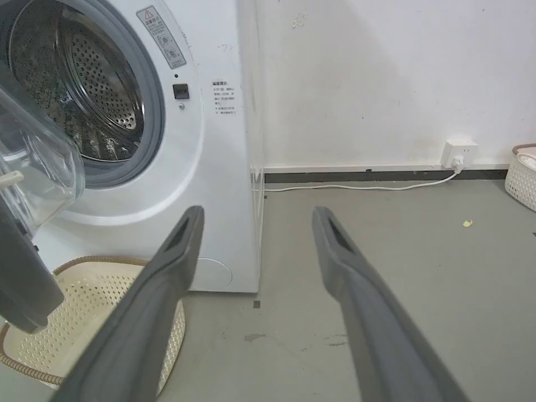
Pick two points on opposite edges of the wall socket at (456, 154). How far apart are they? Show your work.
Physical size ≈ 10.9 cm
Edges: (442, 154), (475, 154)
Size in pixels = 475 − 442 = 33 px
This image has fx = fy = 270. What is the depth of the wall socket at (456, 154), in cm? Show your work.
Distance from the camera = focal length × physical size ÷ size in pixels = 270 × 10.9 ÷ 33 = 89.2 cm
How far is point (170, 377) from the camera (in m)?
0.518
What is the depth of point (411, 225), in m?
0.836
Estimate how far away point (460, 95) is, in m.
0.857
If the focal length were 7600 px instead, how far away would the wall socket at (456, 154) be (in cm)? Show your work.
Distance from the camera = focal length × physical size ÷ size in pixels = 7600 × 10.9 ÷ 33 = 2510.3 cm
